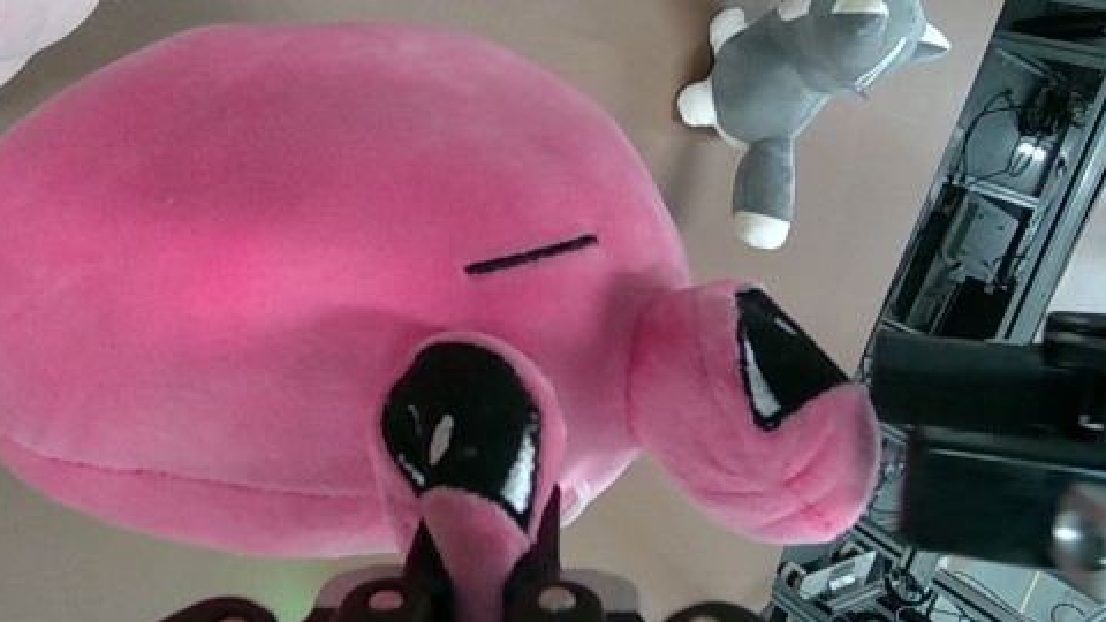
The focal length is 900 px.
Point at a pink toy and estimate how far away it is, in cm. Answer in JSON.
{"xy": [289, 291], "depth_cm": 17.0}
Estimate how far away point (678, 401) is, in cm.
17.5
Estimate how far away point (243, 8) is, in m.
0.533
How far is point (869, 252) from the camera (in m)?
1.144
